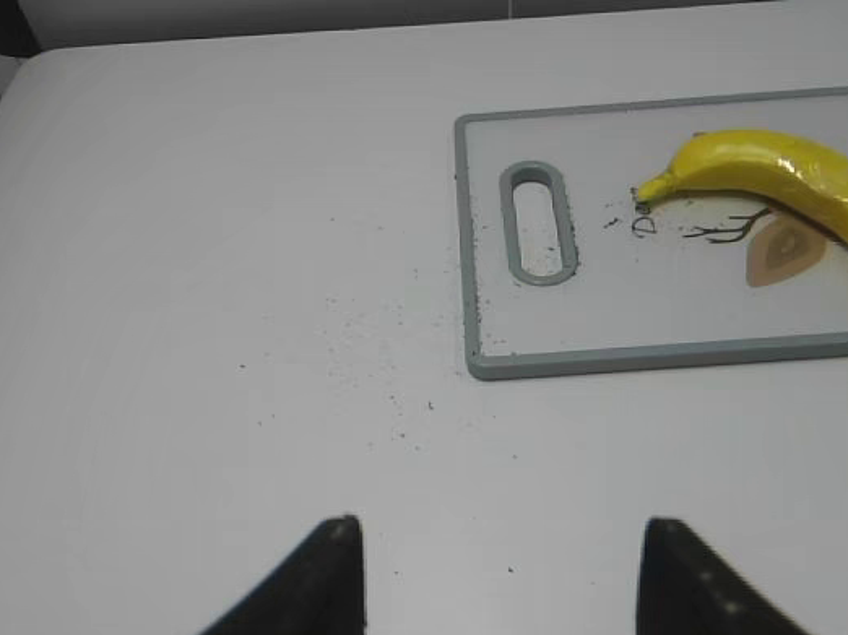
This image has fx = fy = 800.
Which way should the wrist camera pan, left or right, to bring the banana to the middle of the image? right
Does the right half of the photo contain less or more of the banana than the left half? more
